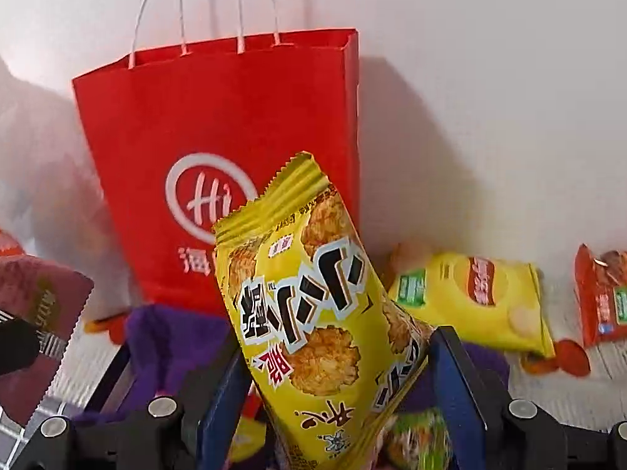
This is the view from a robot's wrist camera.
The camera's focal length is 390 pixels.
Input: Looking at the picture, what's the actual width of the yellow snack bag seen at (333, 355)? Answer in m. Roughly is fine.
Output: I'd put it at 0.04 m.
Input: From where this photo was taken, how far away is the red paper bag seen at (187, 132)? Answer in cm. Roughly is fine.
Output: I'd say 26 cm.
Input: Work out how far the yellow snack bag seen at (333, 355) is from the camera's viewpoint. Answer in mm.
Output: It's about 84 mm away.
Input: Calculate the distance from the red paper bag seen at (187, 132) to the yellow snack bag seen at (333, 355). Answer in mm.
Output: About 233 mm apart.
